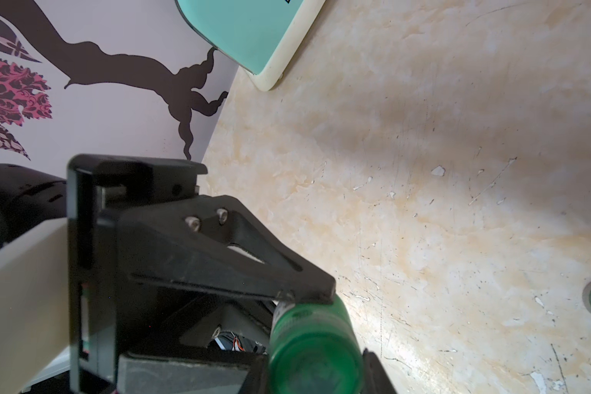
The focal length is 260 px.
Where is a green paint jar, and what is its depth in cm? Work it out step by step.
Position in the image: (316, 364)
Endpoints: (269, 365), (360, 353)
Apparent span = √((360 - 269)² + (365 - 353)²) = 92 px
Physical span ≈ 3.1 cm
Depth = focal length × physical span / apparent span = 260 × 3.1 / 92 = 8.8 cm
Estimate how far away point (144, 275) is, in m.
0.093
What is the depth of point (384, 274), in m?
0.314
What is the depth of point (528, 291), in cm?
23.8
